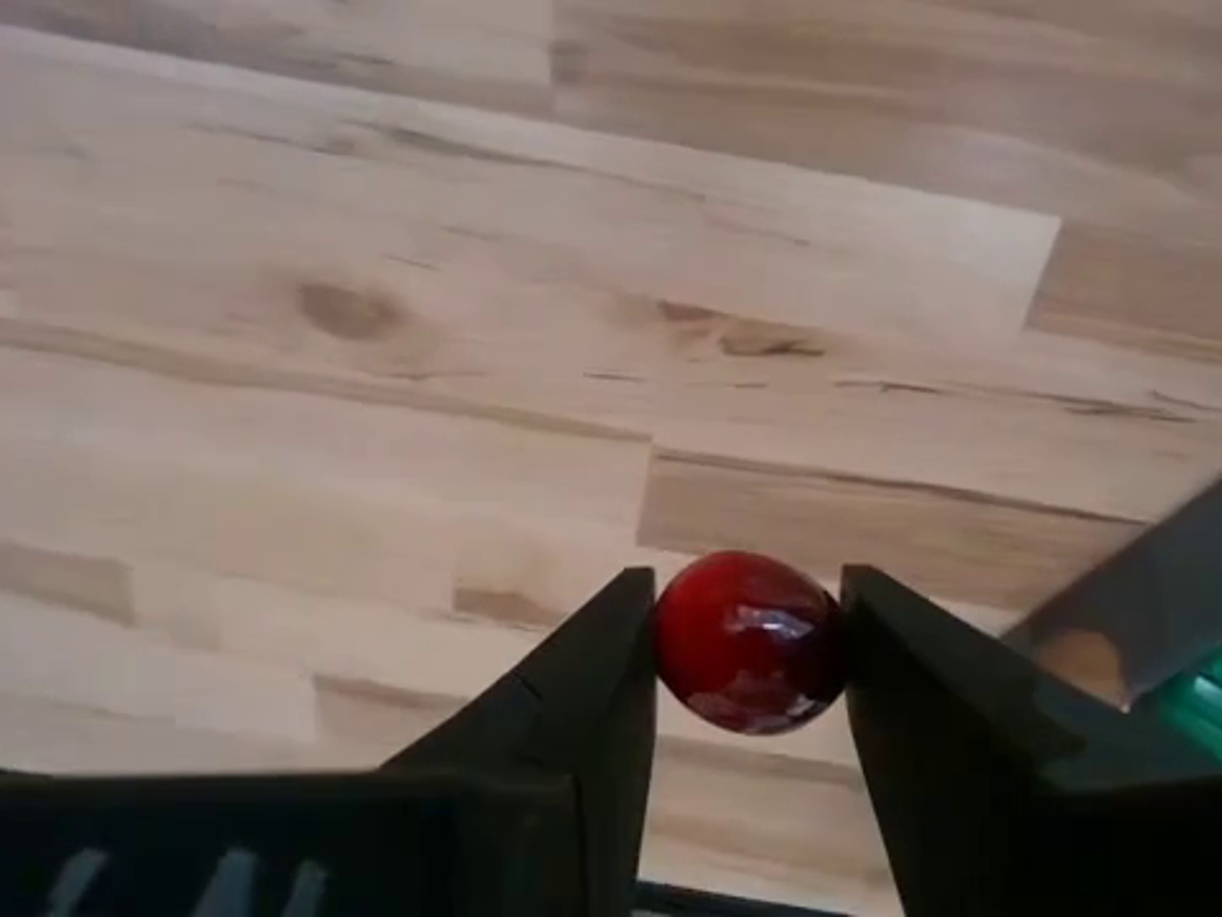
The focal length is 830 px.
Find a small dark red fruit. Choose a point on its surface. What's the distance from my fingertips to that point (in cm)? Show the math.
Where the fingertips would meet: pixel (760, 601), depth ≈ 10.9 cm
Small dark red fruit: pixel (747, 640), depth ≈ 9.0 cm
Ahead = object depth − fingertip depth = 9.0 − 10.9 = -1.9 cm
Right of the fingertips ≈ -0.3 cm
Down from the fingertips ≈ 0.1 cm
Straight-line distance = √(ahead² + right² + down²) = √((-1.9)² + (-0.3)² + 0.1²) = 1.9 cm
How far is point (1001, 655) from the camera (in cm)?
7.7
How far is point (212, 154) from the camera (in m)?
0.235
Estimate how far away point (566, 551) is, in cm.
29.2
